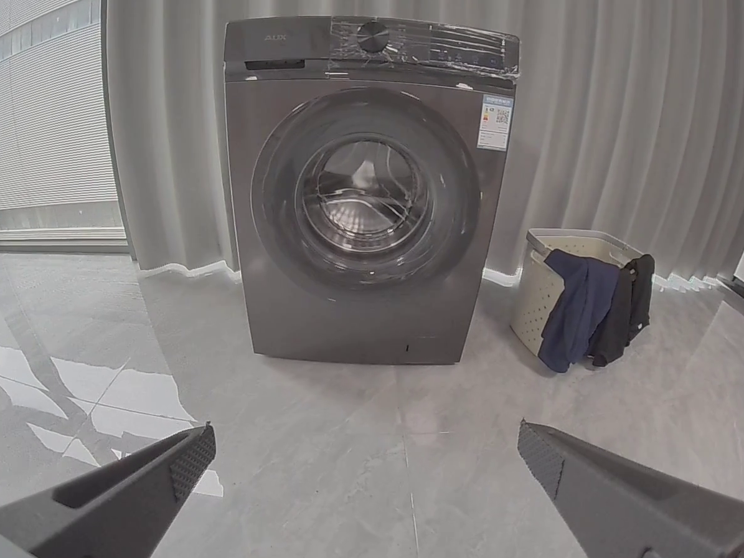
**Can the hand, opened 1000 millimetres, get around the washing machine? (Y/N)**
Y

